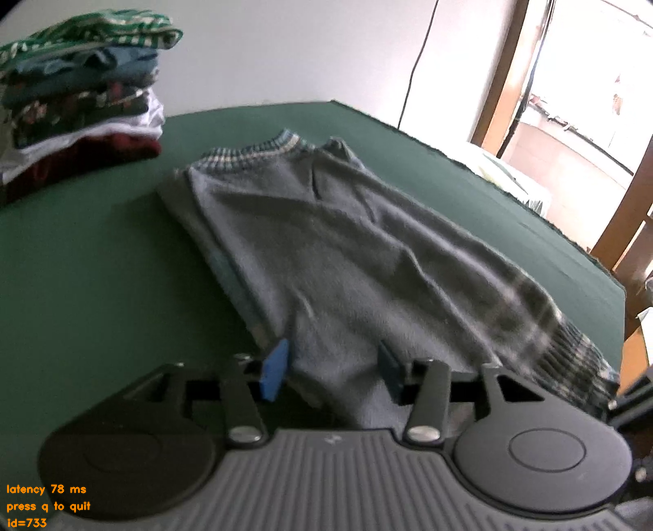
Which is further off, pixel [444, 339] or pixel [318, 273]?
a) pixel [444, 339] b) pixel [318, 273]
b) pixel [318, 273]
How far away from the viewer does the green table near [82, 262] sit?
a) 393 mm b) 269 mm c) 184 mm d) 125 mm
c) 184 mm
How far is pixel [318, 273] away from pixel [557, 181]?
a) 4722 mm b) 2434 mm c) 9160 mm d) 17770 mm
b) 2434 mm
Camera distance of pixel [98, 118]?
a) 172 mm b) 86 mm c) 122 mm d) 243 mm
d) 243 mm
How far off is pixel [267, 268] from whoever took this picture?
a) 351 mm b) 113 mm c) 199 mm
c) 199 mm
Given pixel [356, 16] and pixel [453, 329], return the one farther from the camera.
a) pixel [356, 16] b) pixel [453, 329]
a) pixel [356, 16]
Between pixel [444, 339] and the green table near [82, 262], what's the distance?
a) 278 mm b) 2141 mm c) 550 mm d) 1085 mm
a) 278 mm
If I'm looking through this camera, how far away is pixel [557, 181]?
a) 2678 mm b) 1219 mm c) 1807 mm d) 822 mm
c) 1807 mm
